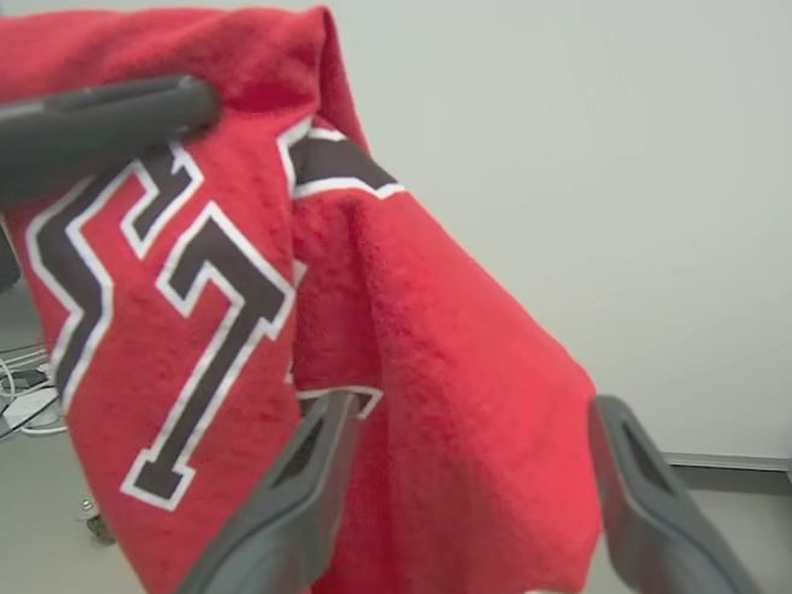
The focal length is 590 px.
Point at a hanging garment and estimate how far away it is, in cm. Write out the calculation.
Location: (444, 432)
Opposite edges: (74, 446), (494, 280)
Size in the image = √((494 − 74)² + (446 − 280)²) = 452 px
Actual size ≈ 9.3 cm
Depth = focal length × actual size / size in the image = 590 × 9.3 / 452 = 12.1 cm
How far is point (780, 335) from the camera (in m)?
0.667
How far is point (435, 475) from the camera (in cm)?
12.3
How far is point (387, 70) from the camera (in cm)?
59.9
